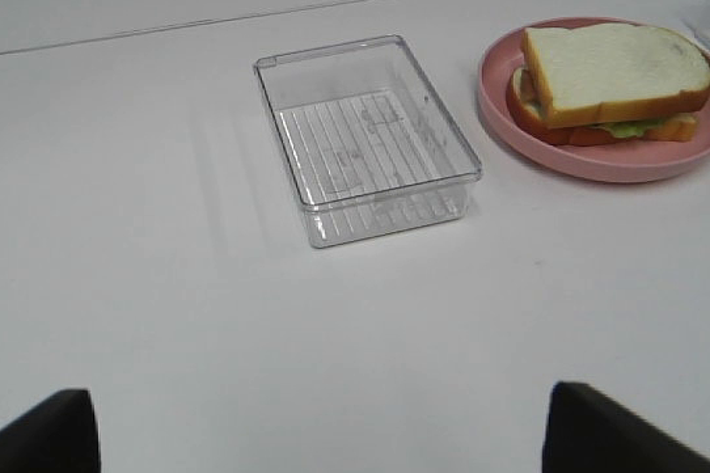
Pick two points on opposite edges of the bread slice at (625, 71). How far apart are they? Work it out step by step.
Actual size ≈ 13.6 cm
Opposite edges: (533, 78), (709, 66)
Size in pixels = √((709 - 533)² + (78 - 66)²) = 176 px
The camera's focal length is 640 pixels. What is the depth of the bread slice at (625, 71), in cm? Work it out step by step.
Distance = focal length · actual size / size in pixels = 640 · 13.6 / 176 = 49.5 cm
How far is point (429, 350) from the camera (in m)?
0.42
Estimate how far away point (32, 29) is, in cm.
68.9
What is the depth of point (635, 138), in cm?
53.3
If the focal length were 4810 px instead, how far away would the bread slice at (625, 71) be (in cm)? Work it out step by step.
Distance = focal length · actual size / size in pixels = 4810 · 13.6 / 176 = 371.7 cm
